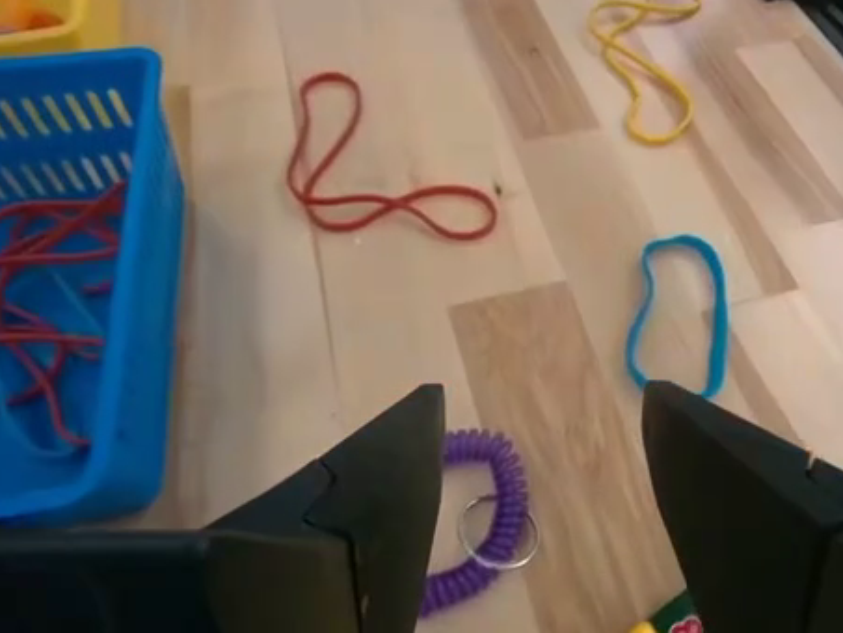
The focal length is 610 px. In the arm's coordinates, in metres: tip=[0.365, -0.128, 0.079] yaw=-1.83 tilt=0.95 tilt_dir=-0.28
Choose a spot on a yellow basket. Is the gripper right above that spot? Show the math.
Yellow basket: at (77, 2)
Spot straight below the gripper: (527, 527)
Offset right in the image: about -0.158 m
Offset up in the image: about 0.161 m
Image right, in the arm's axes = (cos(yaw), sin(yaw)) = (cos(-1.83), sin(-1.83)) = (-0.256, -0.967)
Image up, in the arm's axes = (-sin(yaw), cos(yaw)) = (0.967, -0.256)
Move = offset right * image right + offset up * image up = -0.158 * (-0.256, -0.967) + 0.161 * (0.967, -0.256) = (0.196, 0.112) m
New position = tip + move = (0.365, -0.128) + (0.196, 0.112) = (0.561, -0.016) m
Length of the move = sqrt(0.196^2 + 0.112^2) = 0.226 m
Lined up (within 0.02 m)? 0.226 >= 0.02, so no
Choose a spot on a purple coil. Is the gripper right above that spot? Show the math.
Purple coil: at (469, 445)
Spot straight below the gripper: (527, 527)
Offset right in the image: about -0.017 m
Offset up in the image: about 0.025 m
Image right, in the arm's axes = (cos(yaw), sin(yaw)) = (cos(-1.83), sin(-1.83)) = (-0.256, -0.967)
Image up, in the arm's axes = (-sin(yaw), cos(yaw)) = (0.967, -0.256)
Move = offset right * image right + offset up * image up = -0.017 * (-0.256, -0.967) + 0.025 * (0.967, -0.256) = (0.029, 0.010) m
New position = tip + move = (0.365, -0.128) + (0.029, 0.010) = (0.394, -0.118) m
Length of the move = sqrt(0.029^2 + 0.010^2) = 0.031 m
Lined up (within 0.02 m)? 0.031 >= 0.02, so no
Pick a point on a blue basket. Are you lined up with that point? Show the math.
Blue basket: at (32, 129)
Spot straight below the gripper: (527, 527)
Offset right in the image: about -0.173 m
Offset up in the image: about 0.124 m
Image right, in the arm's axes = (cos(yaw), sin(yaw)) = (cos(-1.83), sin(-1.83)) = (-0.256, -0.967)
Image up, in the arm's axes = (-sin(yaw), cos(yaw)) = (0.967, -0.256)
Move = offset right * image right + offset up * image up = -0.173 * (-0.256, -0.967) + 0.124 * (0.967, -0.256) = (0.164, 0.136) m
New position = tip + move = (0.365, -0.128) + (0.164, 0.136) = (0.529, 0.008) m
Length of the move = sqrt(0.164^2 + 0.136^2) = 0.213 m
Lined up (within 0.02 m)? 0.213 >= 0.02, so no
